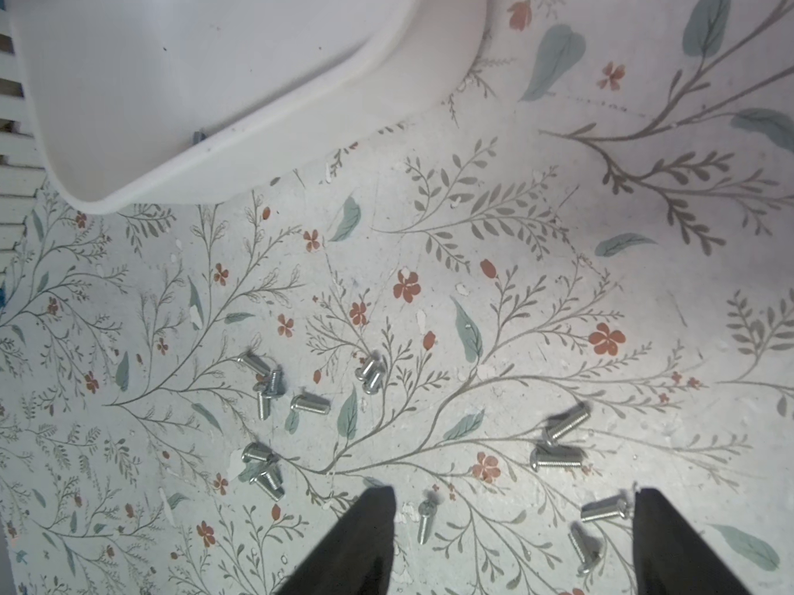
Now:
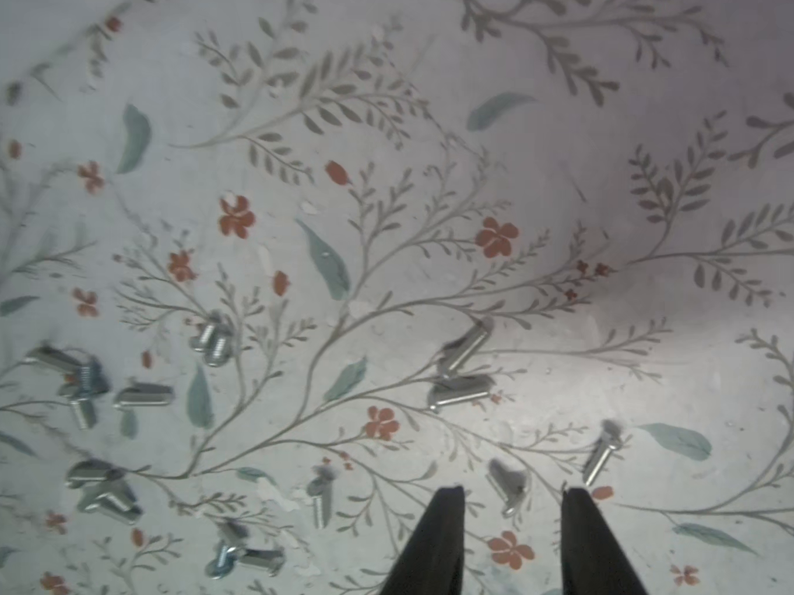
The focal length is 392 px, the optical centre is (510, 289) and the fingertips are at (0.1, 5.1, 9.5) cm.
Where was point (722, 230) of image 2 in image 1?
out of view
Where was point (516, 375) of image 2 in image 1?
[606, 454]
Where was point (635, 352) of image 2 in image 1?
[715, 458]
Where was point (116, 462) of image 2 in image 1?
[275, 449]
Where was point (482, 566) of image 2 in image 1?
out of view
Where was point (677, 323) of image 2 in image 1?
[757, 442]
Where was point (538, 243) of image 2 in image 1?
[641, 351]
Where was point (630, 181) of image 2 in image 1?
[727, 317]
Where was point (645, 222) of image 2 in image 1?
[736, 352]
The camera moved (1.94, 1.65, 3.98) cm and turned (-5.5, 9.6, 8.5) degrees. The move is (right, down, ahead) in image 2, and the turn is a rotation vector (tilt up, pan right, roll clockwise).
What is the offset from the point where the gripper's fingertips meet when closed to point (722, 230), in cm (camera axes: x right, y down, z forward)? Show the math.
Match in image 1: out of view, so can't triangulate
Depth ≈ 12.5 cm
Right of the camera ≈ 6.8 cm
Down from the camera ≈ -1.7 cm
From the fingertips = (right, down, depth) - fingertips = (6.8, -1.7, 12.5) - (0.1, 5.1, 9.5) = (6.7, -6.8, 3.0) cm
Would the fingertips close on that exact spot? no
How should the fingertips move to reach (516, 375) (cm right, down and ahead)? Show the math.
Match in image 1: (606, 454)
Lens distortion: small
With the camera's turn undone = (606, 454) rotated by (5.5, -9.6, -8.5) degrees = (556, 397)
Parallax in x = 556 - 516 = 40 px
Pixels from centre = 556 - 510 = 46 px
Depth = (focal length * move right - pixels from centre * move ahead) / parallax = (392 * 1.94 - 46 * 3.98) / 40 = (760.48 - 183.08) / 40 = 577.4 / 40 = 14.4 cm
Right of the camera ≈ 0.2 cm
Down from the camera ≈ 3.0 cm
From the fingertips = (right, down, depth) - fingertips = (0.2, 3.0, 14.4) - (0.1, 5.1, 9.5) = (0.1, -2.1, 4.9) cm
Would the fingertips close on that exact spot? no
